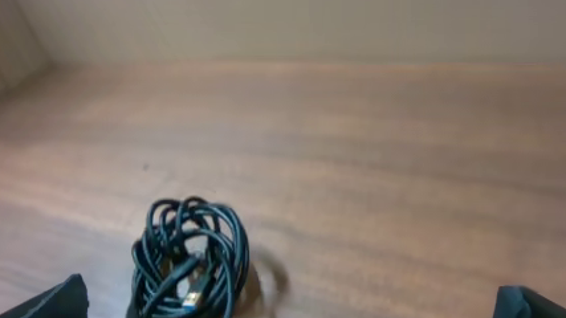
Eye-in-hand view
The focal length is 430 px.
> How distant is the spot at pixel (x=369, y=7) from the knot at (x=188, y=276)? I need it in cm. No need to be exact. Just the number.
42
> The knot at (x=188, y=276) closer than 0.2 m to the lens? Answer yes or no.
No.
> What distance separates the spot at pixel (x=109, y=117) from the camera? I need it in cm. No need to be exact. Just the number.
69
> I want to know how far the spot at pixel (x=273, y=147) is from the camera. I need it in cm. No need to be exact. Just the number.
51
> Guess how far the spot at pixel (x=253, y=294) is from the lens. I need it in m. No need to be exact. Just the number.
0.36
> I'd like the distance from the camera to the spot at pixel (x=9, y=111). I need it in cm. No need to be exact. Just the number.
83
